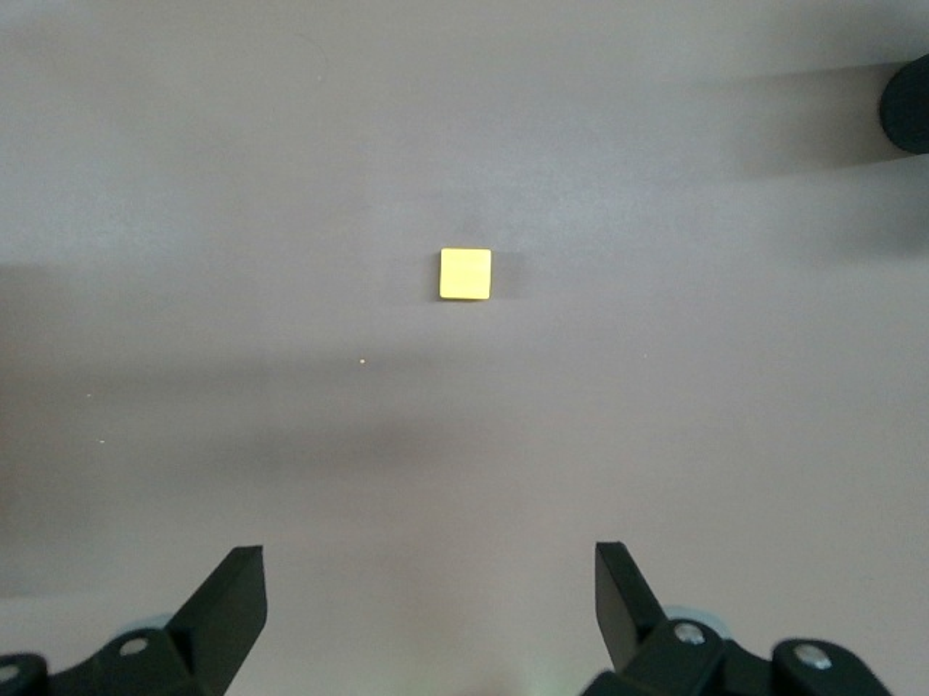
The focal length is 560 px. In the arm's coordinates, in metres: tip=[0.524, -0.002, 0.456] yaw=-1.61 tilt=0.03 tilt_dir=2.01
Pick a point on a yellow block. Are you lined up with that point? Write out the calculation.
Yellow block: pixel (466, 267)
Going straight down, the gripper lands at: (465, 350)
Gap right in the image ≈ 0.005 m
Gap up in the image ≈ 0.089 m
Image right, in the arm's axes = (cos(yaw), sin(yaw)) = (cos(-1.61), sin(-1.61)) = (-0.039, -0.999)
Image up, in the arm's axes = (-sin(yaw), cos(yaw)) = (0.999, -0.039)
Move = gap right * image right + gap up * image up = 0.005 * (-0.039, -0.999) + 0.089 * (0.999, -0.039) = (0.089, -0.008) m
New position = tip + move = (0.524, -0.002) + (0.089, -0.008) = (0.613, -0.010) m
Distance to move = sqrt(0.089^2 + (-0.008)^2) = 0.089 m
Lined up (within 0.02 m)? 0.089 >= 0.02, so no
